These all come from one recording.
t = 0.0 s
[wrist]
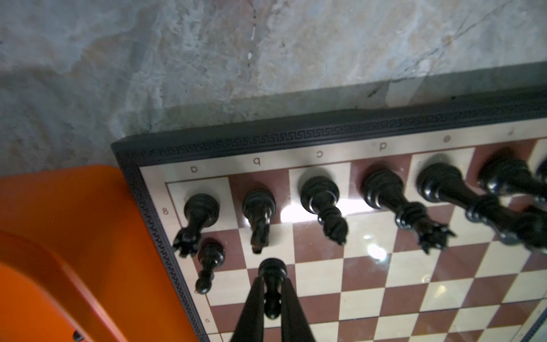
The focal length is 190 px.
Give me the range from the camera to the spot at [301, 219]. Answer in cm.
10.8

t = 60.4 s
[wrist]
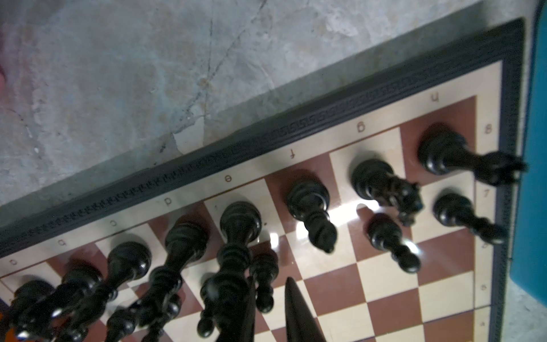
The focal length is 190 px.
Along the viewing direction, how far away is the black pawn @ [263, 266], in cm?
9.9

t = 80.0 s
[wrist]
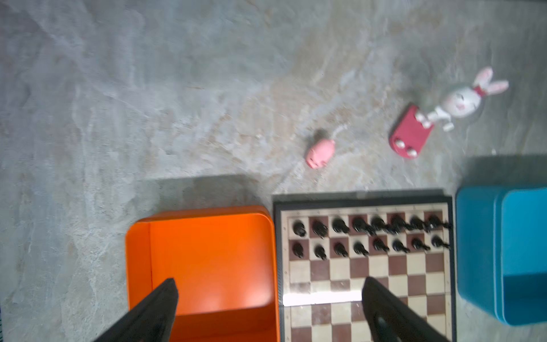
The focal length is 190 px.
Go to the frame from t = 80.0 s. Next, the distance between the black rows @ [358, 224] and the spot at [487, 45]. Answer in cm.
37.0

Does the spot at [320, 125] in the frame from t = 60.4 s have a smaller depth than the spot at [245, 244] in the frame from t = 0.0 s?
yes

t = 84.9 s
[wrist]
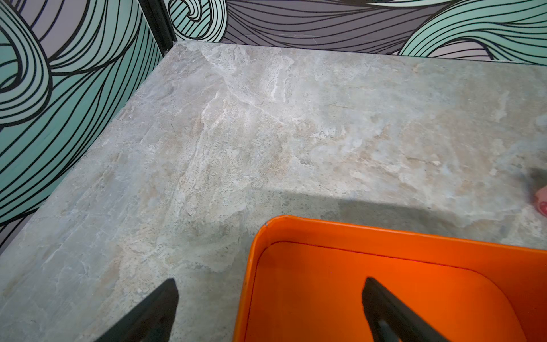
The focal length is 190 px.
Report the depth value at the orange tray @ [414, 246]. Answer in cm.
12.2

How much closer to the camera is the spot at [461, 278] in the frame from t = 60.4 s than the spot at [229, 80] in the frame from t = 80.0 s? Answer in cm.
18.9

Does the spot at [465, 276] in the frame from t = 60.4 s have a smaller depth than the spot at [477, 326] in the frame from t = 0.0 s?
yes

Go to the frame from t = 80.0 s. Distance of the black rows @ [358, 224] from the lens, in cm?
29.0

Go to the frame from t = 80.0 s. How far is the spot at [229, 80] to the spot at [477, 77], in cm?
32.3

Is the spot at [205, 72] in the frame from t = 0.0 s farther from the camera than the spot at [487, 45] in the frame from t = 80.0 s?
no

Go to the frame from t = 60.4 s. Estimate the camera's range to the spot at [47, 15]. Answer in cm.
8.0

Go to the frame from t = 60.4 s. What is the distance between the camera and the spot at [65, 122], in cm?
9.4

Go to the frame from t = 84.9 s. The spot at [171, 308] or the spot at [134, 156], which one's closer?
spot at [171, 308]

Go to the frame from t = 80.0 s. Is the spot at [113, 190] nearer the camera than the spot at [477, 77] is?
no

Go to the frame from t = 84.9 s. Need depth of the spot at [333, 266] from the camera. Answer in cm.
15.0

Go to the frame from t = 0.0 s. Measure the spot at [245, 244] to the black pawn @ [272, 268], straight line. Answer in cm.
2.4

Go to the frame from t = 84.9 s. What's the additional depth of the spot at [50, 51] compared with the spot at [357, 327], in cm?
9.6

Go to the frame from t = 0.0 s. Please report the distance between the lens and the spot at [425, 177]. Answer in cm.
9.6

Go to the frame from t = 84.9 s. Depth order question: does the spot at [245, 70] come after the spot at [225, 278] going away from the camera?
yes

